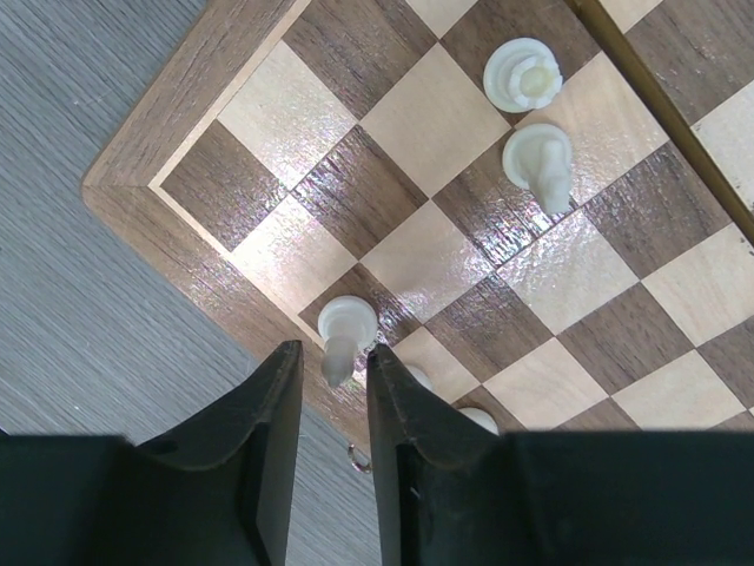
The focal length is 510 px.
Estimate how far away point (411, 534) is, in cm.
6.5
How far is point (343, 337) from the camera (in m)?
0.161
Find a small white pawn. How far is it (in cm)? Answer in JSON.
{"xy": [349, 321], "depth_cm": 16.5}
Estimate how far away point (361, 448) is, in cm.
19.8
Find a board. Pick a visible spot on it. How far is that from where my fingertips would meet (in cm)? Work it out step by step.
Where the fingertips would meet: at (330, 351), depth ≈ 14.9 cm
Board: at (606, 317), depth ≈ 15.9 cm
Forward = object depth − fingertip depth = 15.9 − 14.9 = 1.0 cm
Right of the fingertips ≈ 8.6 cm
Down from the fingertips ≈ -0.9 cm
Total distance = √(forward² + right² + down²) = √(1.0² + 8.6² + (-0.9)²) = 8.7 cm
